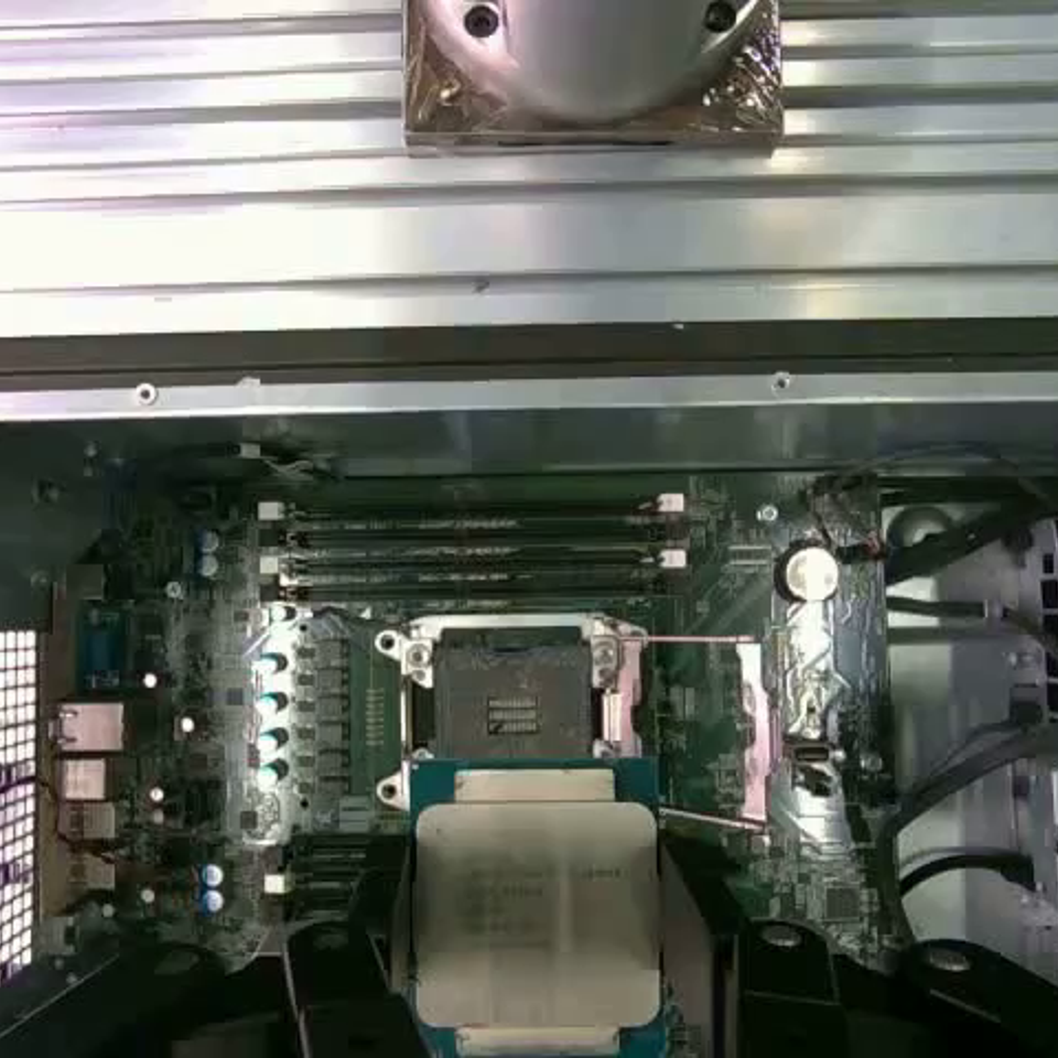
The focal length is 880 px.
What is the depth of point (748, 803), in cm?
32.6
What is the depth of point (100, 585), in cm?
31.4
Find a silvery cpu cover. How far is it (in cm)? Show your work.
Location: (501, 71)
Endpoints: (406, 73), (779, 73)
Size in pixels = 779 − 406 = 373 px
Physical size ≈ 15.6 cm
Distance from the camera = focal length × physical size ÷ size in pixels = 880 × 15.6 ÷ 373 = 36.8 cm
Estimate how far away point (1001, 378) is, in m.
0.188
